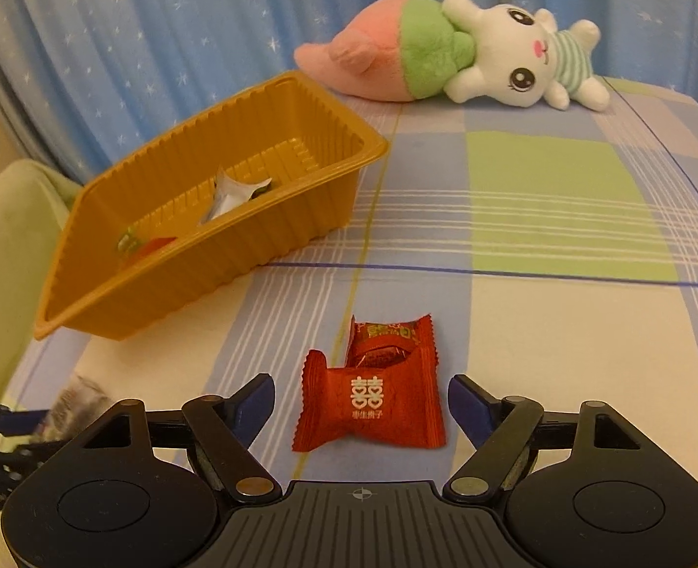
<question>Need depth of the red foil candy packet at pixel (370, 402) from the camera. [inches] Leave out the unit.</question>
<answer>6.0</answer>
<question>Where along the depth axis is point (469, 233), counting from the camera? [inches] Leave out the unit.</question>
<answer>9.2</answer>
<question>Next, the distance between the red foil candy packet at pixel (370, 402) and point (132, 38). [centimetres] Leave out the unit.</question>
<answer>86.6</answer>
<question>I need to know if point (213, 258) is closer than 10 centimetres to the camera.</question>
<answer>No.</answer>
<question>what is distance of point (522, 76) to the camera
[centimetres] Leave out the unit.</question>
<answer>29.9</answer>
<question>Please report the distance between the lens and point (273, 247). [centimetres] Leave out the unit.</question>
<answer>24.5</answer>
